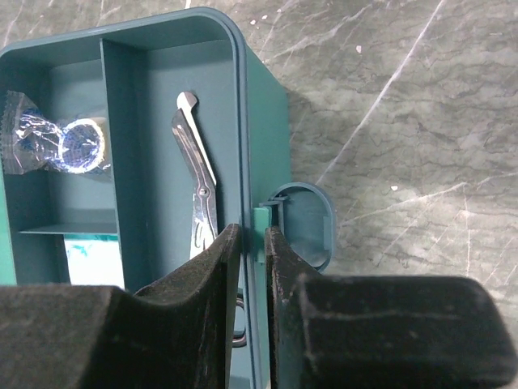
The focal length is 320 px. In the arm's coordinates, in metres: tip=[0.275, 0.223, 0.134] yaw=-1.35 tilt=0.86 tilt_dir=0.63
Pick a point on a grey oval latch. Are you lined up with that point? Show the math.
Grey oval latch: at (303, 210)
Spot straight below the gripper: (258, 228)
Offset right in the picture ≈ 0.016 m
Offset up in the picture ≈ 0.008 m
Picture right, in the arm's axes = (cos(yaw), sin(yaw)) = (cos(-1.35), sin(-1.35)) = (0.219, -0.976)
Picture up, in the arm's axes = (-sin(yaw), cos(yaw)) = (0.976, 0.219)
Move = offset right × picture right + offset up × picture up = 0.016 × (0.219, -0.976) + 0.008 × (0.976, 0.219) = (0.011, -0.014) m
New position = tip + move = (0.275, 0.223) + (0.011, -0.014) = (0.286, 0.209) m
Distance to move = √(0.011² + (-0.014)²) = 0.018 m
Lined up (within 0.02 m)? 0.018 < 0.02, so yes
